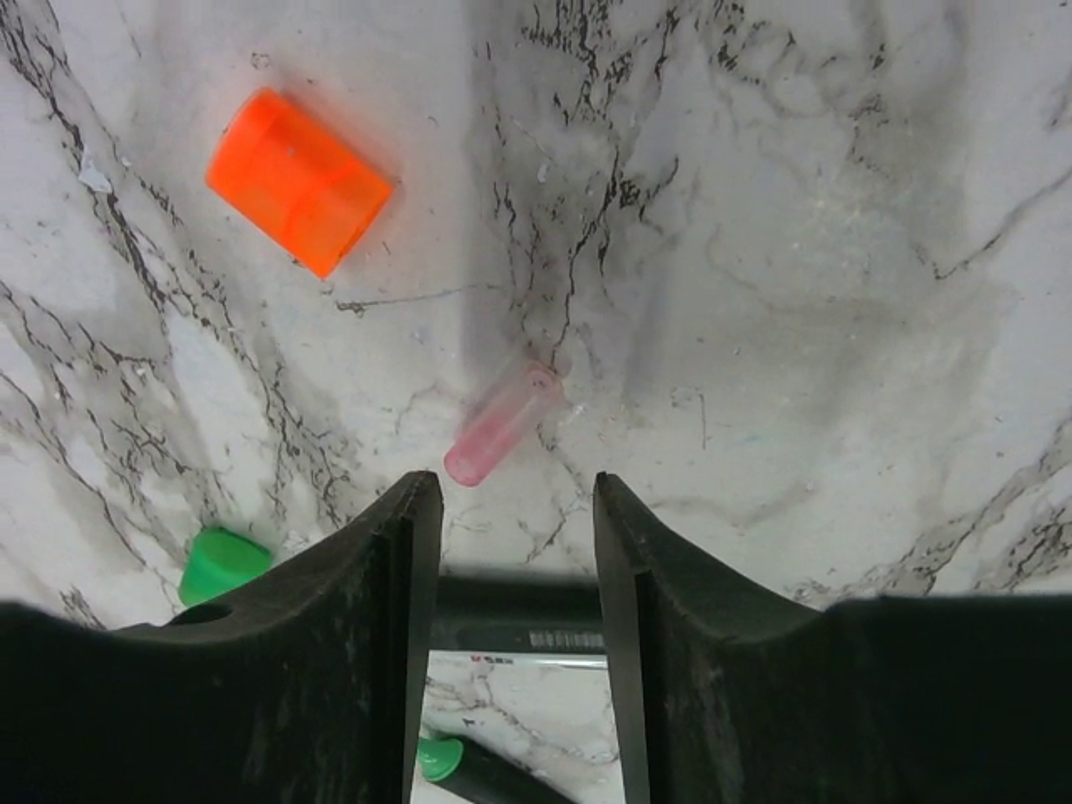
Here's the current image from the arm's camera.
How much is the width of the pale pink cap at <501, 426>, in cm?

1.3 cm

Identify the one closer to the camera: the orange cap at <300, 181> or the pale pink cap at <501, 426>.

The orange cap.

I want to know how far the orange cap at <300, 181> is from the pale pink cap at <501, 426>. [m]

My estimate is 0.078 m.

